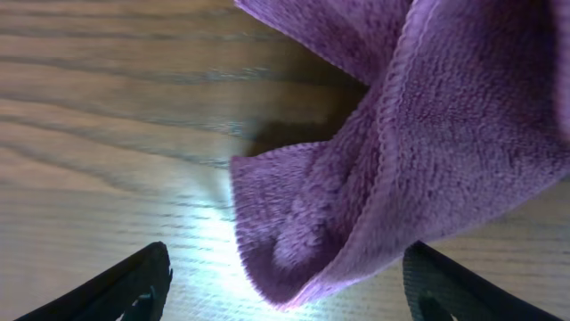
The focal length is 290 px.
**Question:** How far does pixel (56, 167) lie from the point of view of this shot?
**Answer:** ~13.8 cm.

**Question:** depth from camera for pixel (194, 215)
**Answer:** ~13.0 cm.

**Question:** Please tell me the depth of pixel (261, 162) as seen from the camera.
**Answer:** ~11.4 cm.

**Question:** What distance separates pixel (360, 286) from the camera?
**Answer:** ~12.2 cm.

